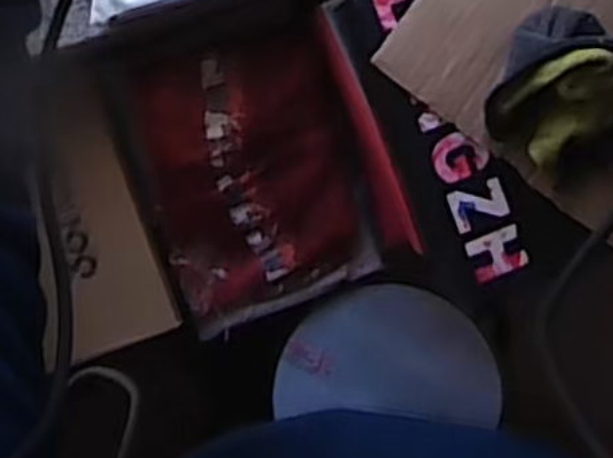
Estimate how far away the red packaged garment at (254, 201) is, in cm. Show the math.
Edge pixels: (216, 48), (283, 309)
Actual span ≈ 30.1 cm
Span in the image = √((283 − 216)² + (309 − 48)²) = 269 px
Focal length ≈ 880 px
Depth = focal length × actual span / span in the image = 880 × 30.1 / 269 = 98.5 cm
